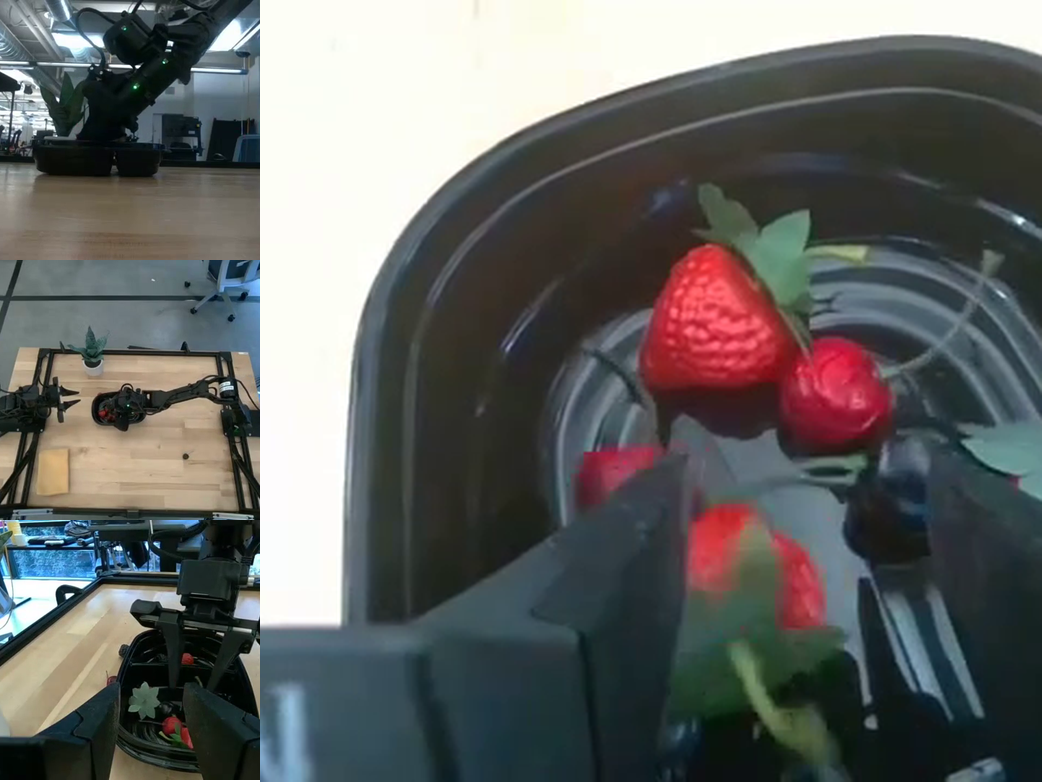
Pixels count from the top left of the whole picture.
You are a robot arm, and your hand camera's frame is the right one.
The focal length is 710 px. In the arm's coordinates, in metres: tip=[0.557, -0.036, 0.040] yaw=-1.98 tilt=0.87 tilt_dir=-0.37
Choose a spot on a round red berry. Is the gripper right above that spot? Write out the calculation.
Round red berry: pixel (832, 397)
Going straight down, the gripper lands at: (801, 561)
Offset right in the image ≈ 0.007 m
Offset up in the image ≈ 0.031 m
Image right, in the arm's axes = (cos(yaw), sin(yaw)) = (cos(-1.98), sin(-1.98)) = (-0.398, -0.917)
Image up, in the arm's axes = (-sin(yaw), cos(yaw)) = (0.917, -0.398)
Move = offset right × image right + offset up × image up = 0.007 × (-0.398, -0.917) + 0.031 × (0.917, -0.398) = (0.026, -0.019) m
Goal = tip + move = (0.557, -0.036) + (0.026, -0.019) = (0.583, -0.055) m
Distance to move = √(0.026² + (-0.019)²) = 0.032 m
Lined up (within 0.02 m)? 0.032 ≥ 0.02, so no
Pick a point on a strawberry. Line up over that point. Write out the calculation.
Strawberry: pixel (747, 577)
Going straight down, the gripper lands at: (801, 561)
Offset right in the image ≈ -0.010 m
Offset up in the image ≈ -0.004 m
Image right, in the arm's axes = (cos(yaw), sin(yaw)) = (cos(-1.98), sin(-1.98)) = (-0.398, -0.917)
Image up, in the arm's axes = (-sin(yaw), cos(yaw)) = (0.917, -0.398)
Move = offset right × image right + offset up × image up = -0.010 × (-0.398, -0.917) + (-0.004) × (0.917, -0.398) = (0.000, 0.011) m
Goal = tip + move = (0.557, -0.036) + (0.000, 0.011) = (0.557, -0.025) m
Distance to move = √(0.000² + 0.011²) = 0.011 m
Lined up before moving (within 0.02 m)? 0.011 < 0.02, so yes
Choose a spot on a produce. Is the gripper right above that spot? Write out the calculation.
Produce: pixel (707, 325)
Going straight down, the gripper lands at: (801, 561)
Offset right in the image ≈ -0.018 m
Offset up in the image ≈ 0.044 m
Image right, in the arm's axes = (cos(yaw), sin(yaw)) = (cos(-1.98), sin(-1.98)) = (-0.398, -0.917)
Image up, in the arm's axes = (-sin(yaw), cos(yaw)) = (0.917, -0.398)
Move = offset right × image right + offset up × image up = -0.018 × (-0.398, -0.917) + 0.044 × (0.917, -0.398) = (0.048, -0.001) m
Goal = tip + move = (0.557, -0.036) + (0.048, -0.001) = (0.605, -0.037) m
Distance to move = √(0.048² + (-0.001)²) = 0.048 m
Lined up (within 0.02 m)? 0.048 ≥ 0.02, so no
